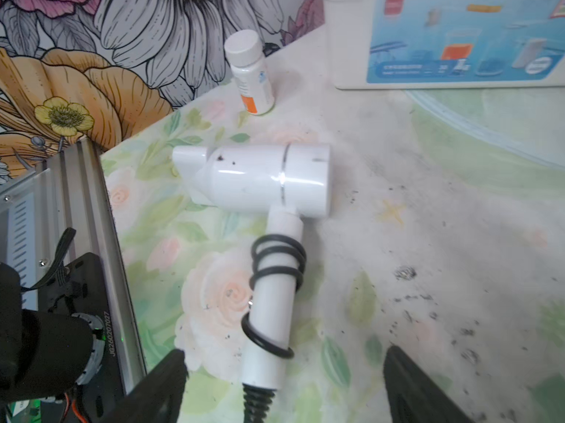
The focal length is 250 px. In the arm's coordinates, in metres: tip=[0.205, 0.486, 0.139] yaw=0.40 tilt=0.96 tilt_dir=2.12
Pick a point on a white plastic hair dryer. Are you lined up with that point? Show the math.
White plastic hair dryer: pixel (268, 179)
Spot straight below the gripper: (312, 359)
Gap right in the image ~ -0.026 m
Gap up in the image ~ 0.127 m
Image right, in the arm's axes = (cos(yaw), sin(yaw)) = (cos(0.40), sin(0.40)) = (0.921, 0.389)
Image up, in the arm's axes = (-sin(yaw), cos(yaw)) = (-0.389, 0.921)
Move = gap right * image right + gap up * image up = -0.026 * (0.921, 0.389) + 0.127 * (-0.389, 0.921) = (-0.073, 0.107) m
Goal = tip + move = (0.205, 0.486) + (-0.073, 0.107) = (0.132, 0.593) m
Distance to move = sqrt((-0.073)**2 + 0.107**2) = 0.130 m
Lined up (within 0.02 m)? 0.130 >= 0.02, so no
